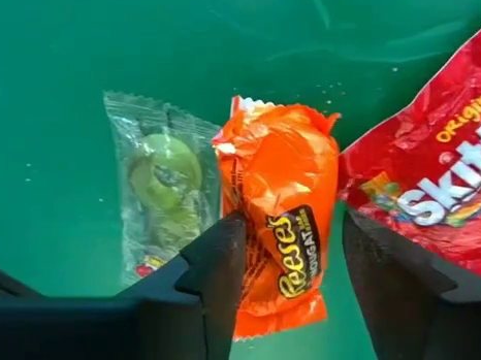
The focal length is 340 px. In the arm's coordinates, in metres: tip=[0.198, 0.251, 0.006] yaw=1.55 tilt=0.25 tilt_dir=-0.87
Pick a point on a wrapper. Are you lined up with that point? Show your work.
Wrapper: at (243, 211)
Going straight down, the gripper lands at: (303, 229)
Error right in the picture ≈ -0.017 m
Error up in the picture ≈ 0.012 m
Picture right, in the arm's axes = (cos(yaw), sin(yaw)) = (cos(1.55), sin(1.55)) = (0.021, 1.000)
Picture up, in the arm's axes = (-sin(yaw), cos(yaw)) = (-1.000, 0.021)
Move = error right · picture right + error up · picture up = -0.017 · (0.021, 1.000) + 0.012 · (-1.000, 0.021) = (-0.012, -0.017) m
Goal = tip + move = (0.198, 0.251) + (-0.012, -0.017) = (0.186, 0.234) m
Distance to move = √((-0.012)² + (-0.017)²) = 0.021 m
Lined up (within 0.02 m)? 0.021 ≥ 0.02, so no
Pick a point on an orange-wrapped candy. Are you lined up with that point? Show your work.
Orange-wrapped candy: at (283, 195)
Going straight down, the gripper lands at: (303, 229)
Error right in the picture ≈ -0.005 m
Error up in the picture ≈ 0.020 m
Picture right, in the arm's axes = (cos(yaw), sin(yaw)) = (cos(1.55), sin(1.55)) = (0.021, 1.000)
Picture up, in the arm's axes = (-sin(yaw), cos(yaw)) = (-1.000, 0.021)
Move = error right · picture right + error up · picture up = -0.005 · (0.021, 1.000) + 0.020 · (-1.000, 0.021) = (-0.020, -0.005) m
Goal = tip + move = (0.198, 0.251) + (-0.020, -0.005) = (0.178, 0.246) m
Distance to move = √((-0.020)² + (-0.005)²) = 0.021 m
Lined up (within 0.02 m)? 0.021 ≥ 0.02, so no
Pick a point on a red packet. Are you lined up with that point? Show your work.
Red packet: at (479, 143)
Going straight down, the gripper lands at: (303, 229)
Error right in the picture ≈ 0.044 m
Error up in the picture ≈ 0.033 m
Picture right, in the arm's axes = (cos(yaw), sin(yaw)) = (cos(1.55), sin(1.55)) = (0.021, 1.000)
Picture up, in the arm's axes = (-sin(yaw), cos(yaw)) = (-1.000, 0.021)
Move = error right · picture right + error up · picture up = 0.044 · (0.021, 1.000) + 0.033 · (-1.000, 0.021) = (-0.032, 0.045) m
Goal = tip + move = (0.198, 0.251) + (-0.032, 0.045) = (0.166, 0.296) m
Distance to move = √((-0.032)² + 0.045²) = 0.055 m
Lined up (within 0.02 m)? 0.055 ≥ 0.02, so no
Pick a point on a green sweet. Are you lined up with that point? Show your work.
Green sweet: at (158, 185)
Going straight down, the gripper lands at: (303, 229)
Error right in the picture ≈ -0.049 m
Error up in the picture ≈ 0.010 m
Picture right, in the arm's axes = (cos(yaw), sin(yaw)) = (cos(1.55), sin(1.55)) = (0.021, 1.000)
Picture up, in the arm's axes = (-sin(yaw), cos(yaw)) = (-1.000, 0.021)
Move = error right · picture right + error up · picture up = -0.049 · (0.021, 1.000) + 0.010 · (-1.000, 0.021) = (-0.011, -0.049) m
Goal = tip + move = (0.198, 0.251) + (-0.011, -0.049) = (0.187, 0.202) m
Distance to move = √((-0.011)² + (-0.049)²) = 0.050 m
Lined up (within 0.02 m)? 0.050 ≥ 0.02, so no
